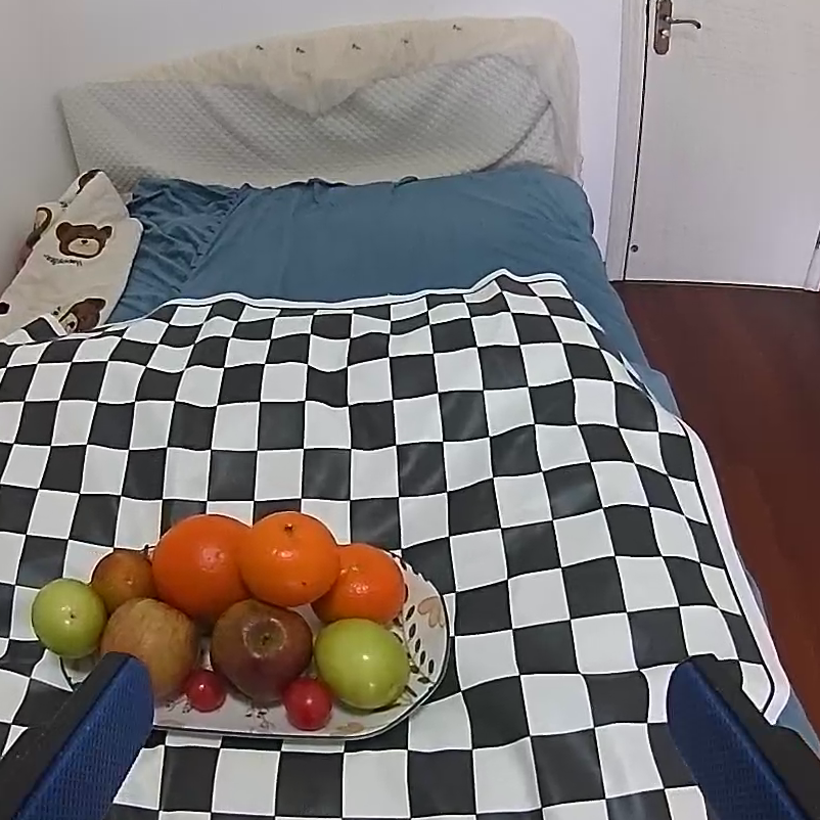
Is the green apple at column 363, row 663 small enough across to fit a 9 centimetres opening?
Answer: yes
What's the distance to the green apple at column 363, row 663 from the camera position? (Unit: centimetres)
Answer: 35.8 centimetres
